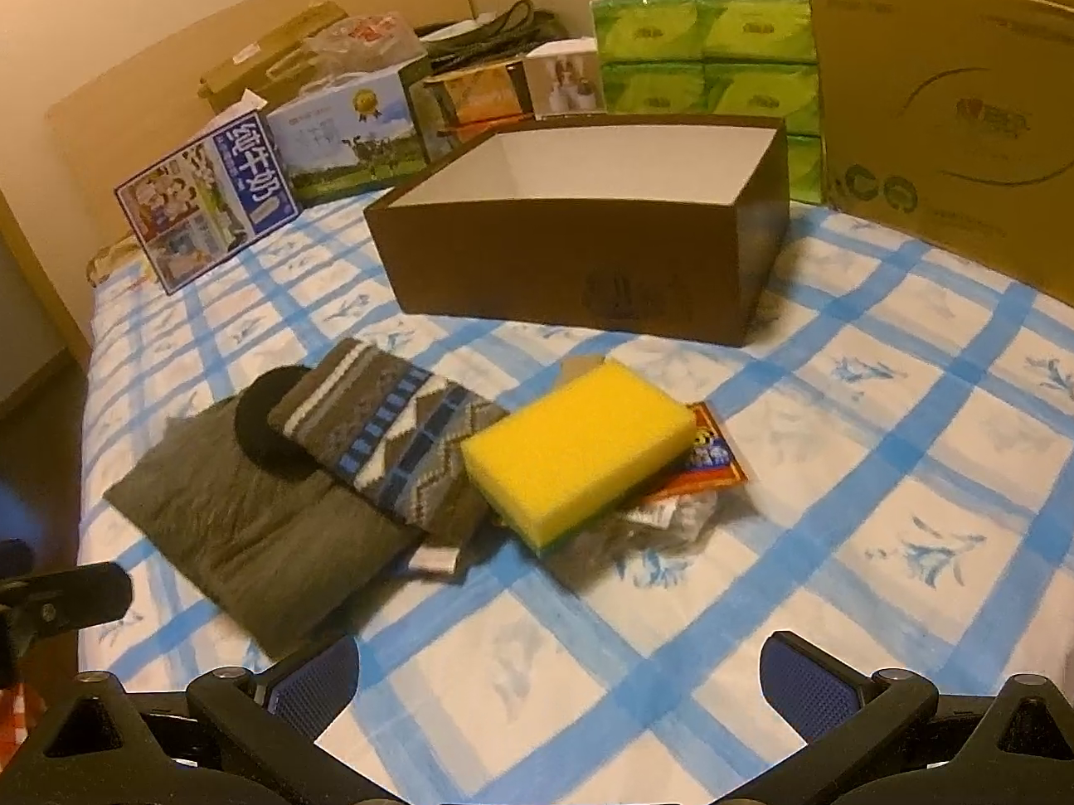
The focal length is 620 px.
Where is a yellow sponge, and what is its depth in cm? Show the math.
Position in the image: (581, 447)
Endpoints: (490, 503), (660, 391)
Apparent size = √((660 − 490)² + (503 − 391)²) = 204 px
Real size ≈ 11.3 cm
Distance from the camera = focal length × real size ÷ apparent size = 620 × 11.3 ÷ 204 = 34.3 cm
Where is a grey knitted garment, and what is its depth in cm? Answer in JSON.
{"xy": [277, 551], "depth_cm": 31.4}
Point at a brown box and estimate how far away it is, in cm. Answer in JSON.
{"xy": [600, 222], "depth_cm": 42.3}
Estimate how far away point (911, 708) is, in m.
0.08
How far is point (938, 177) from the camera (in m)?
0.46
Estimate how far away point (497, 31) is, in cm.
133.8
